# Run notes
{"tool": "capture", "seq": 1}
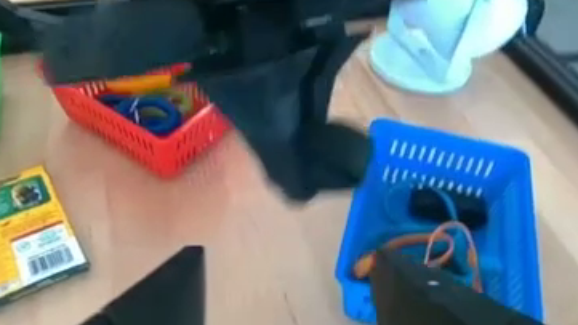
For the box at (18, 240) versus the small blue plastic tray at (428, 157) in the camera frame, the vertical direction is down.
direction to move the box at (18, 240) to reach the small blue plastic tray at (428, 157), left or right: right
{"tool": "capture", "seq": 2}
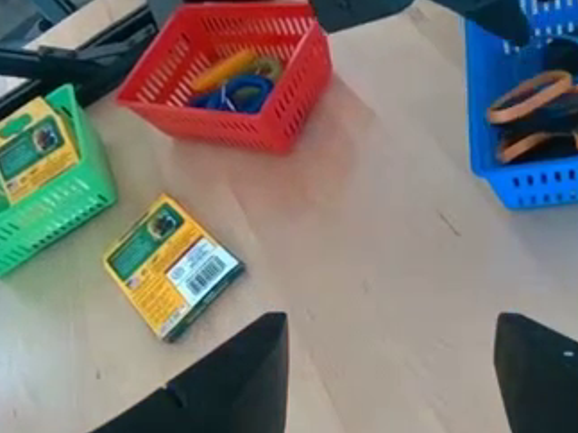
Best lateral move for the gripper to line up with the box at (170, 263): left.
